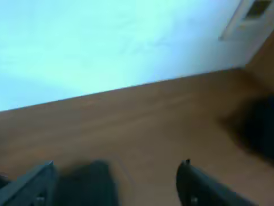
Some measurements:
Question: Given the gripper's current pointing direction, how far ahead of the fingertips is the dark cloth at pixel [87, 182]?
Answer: 0.180 meters.

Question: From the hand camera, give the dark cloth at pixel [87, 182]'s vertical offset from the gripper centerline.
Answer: Just 0.209 meters down.

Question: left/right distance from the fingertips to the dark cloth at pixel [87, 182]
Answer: My estimate is 0.054 meters left.

